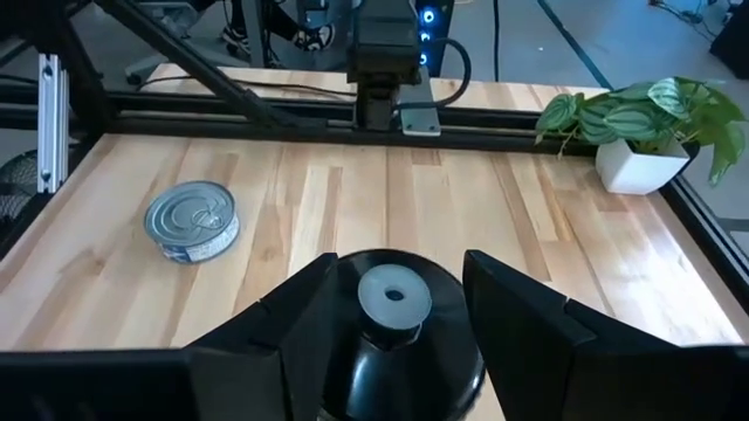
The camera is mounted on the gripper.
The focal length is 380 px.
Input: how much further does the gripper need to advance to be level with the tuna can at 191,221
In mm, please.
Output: 243 millimeters.
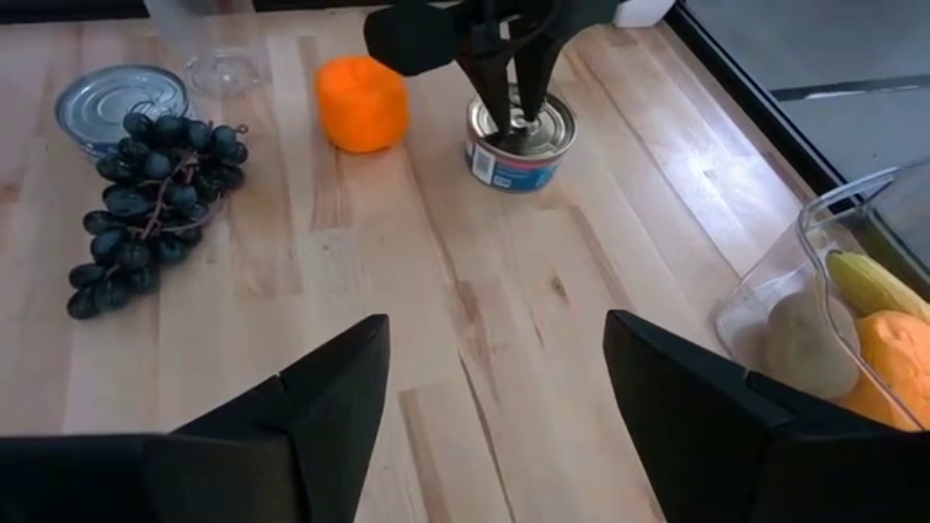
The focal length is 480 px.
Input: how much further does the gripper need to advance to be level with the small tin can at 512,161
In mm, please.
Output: 260 millimeters.
